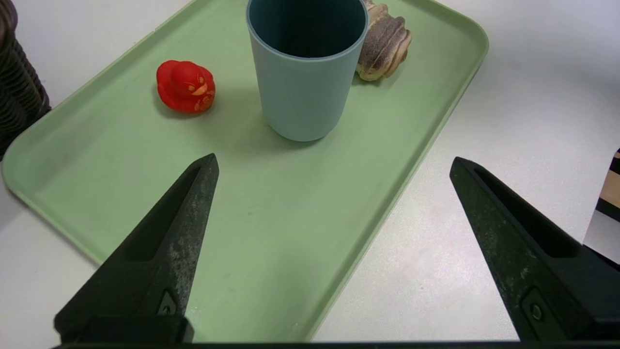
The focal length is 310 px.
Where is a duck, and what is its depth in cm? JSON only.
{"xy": [185, 86], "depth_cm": 24.0}
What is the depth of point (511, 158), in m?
0.271
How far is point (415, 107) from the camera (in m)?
0.285
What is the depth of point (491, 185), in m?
0.100
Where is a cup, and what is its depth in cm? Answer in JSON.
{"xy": [305, 73], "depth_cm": 17.6}
